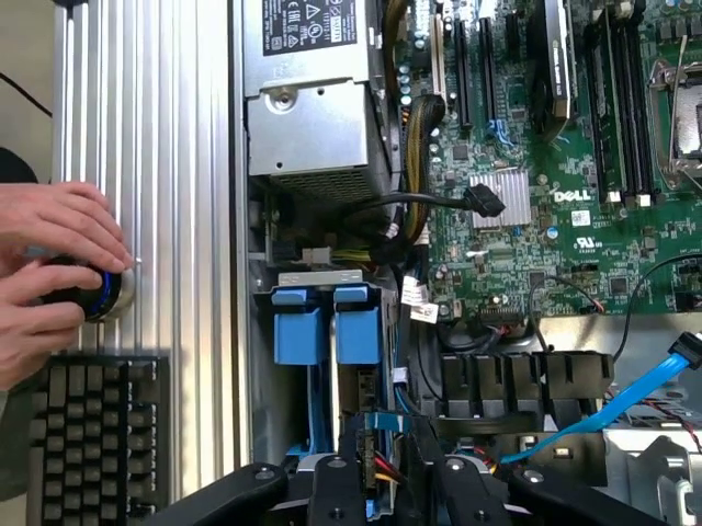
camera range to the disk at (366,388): 22.0cm
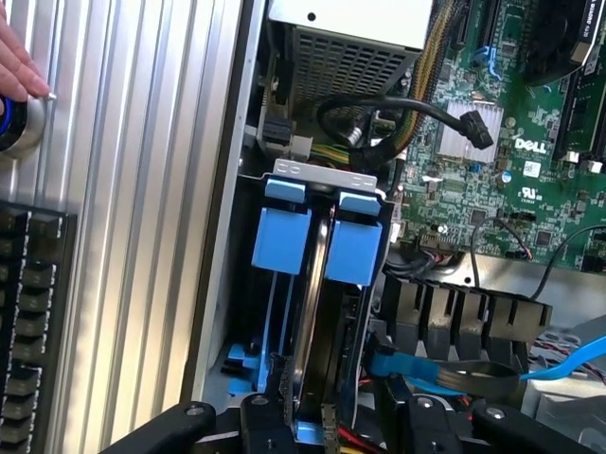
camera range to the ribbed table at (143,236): 31.6cm
